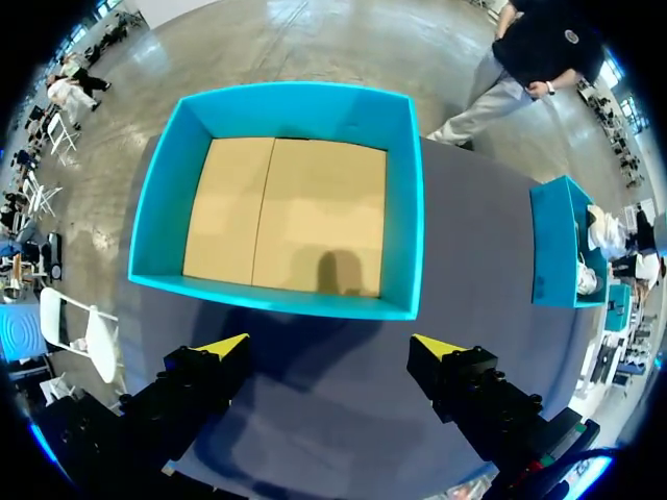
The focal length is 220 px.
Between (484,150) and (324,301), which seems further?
(484,150)

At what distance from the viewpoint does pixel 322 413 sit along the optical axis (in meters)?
0.332

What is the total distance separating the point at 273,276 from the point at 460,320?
350 millimetres

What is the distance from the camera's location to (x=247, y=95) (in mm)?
252

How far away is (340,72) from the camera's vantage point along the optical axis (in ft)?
4.157

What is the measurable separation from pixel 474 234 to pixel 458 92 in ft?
6.219

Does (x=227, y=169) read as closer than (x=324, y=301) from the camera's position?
No

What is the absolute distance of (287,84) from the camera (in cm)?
23.8

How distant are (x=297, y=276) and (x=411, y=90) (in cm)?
175.2

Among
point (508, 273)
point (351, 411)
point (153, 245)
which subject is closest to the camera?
point (153, 245)

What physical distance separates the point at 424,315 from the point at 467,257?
14.0 cm

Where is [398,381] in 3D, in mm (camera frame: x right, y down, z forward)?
(122, 231, 342)

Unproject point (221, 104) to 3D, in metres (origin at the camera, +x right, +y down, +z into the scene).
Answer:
(-0.181, -0.247, 0.265)

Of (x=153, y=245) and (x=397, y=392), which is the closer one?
(x=153, y=245)

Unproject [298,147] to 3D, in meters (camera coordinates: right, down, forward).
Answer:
(-0.061, -0.198, 0.367)

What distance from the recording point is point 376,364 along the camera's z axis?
34.4 cm

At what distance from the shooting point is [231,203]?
0.354 meters

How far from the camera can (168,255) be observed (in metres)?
0.295

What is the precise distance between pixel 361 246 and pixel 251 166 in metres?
0.244

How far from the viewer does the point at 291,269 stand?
34.9 centimetres

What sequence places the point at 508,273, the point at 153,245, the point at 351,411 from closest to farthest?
the point at 153,245
the point at 351,411
the point at 508,273

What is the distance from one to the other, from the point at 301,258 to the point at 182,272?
22.8 centimetres

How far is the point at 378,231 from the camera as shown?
1.182 feet
